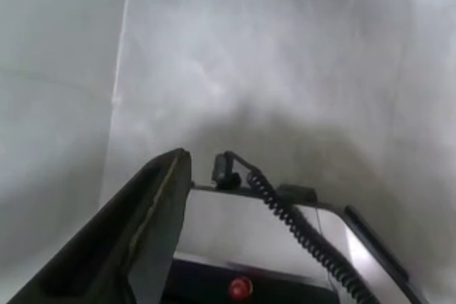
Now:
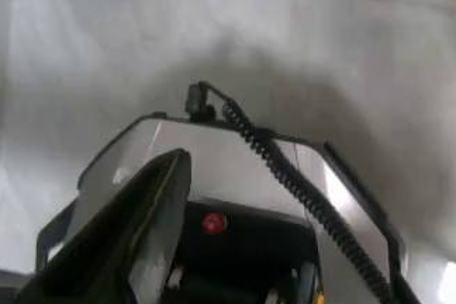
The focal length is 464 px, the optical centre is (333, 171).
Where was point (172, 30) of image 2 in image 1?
hidden
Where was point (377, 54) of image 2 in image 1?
out of view
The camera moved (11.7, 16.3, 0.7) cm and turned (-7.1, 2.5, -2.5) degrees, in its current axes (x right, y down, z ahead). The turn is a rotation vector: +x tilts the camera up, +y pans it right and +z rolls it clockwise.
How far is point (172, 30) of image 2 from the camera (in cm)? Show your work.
Same point in image 1: hidden, so can't triangulate
Depth by eye ≈ 80.9 cm
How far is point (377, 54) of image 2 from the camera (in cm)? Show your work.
Same point in image 1: out of view, so can't triangulate
Depth by eye ≈ 73.8 cm
